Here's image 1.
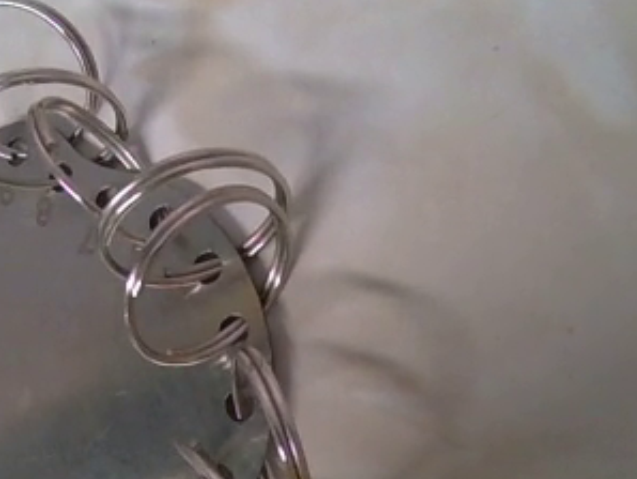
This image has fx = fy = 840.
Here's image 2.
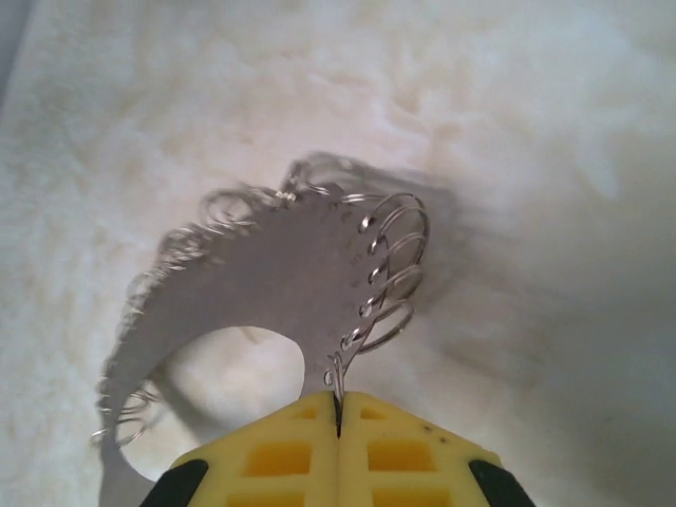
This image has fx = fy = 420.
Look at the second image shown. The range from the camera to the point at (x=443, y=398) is one hundred twenty-four millimetres.
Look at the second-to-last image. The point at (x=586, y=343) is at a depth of eighty-six millimetres.
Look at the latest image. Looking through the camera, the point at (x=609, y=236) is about one hundred six millimetres away.
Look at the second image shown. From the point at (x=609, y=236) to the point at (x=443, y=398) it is sixty-four millimetres.
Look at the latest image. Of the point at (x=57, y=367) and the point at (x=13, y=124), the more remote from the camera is the point at (x=13, y=124).
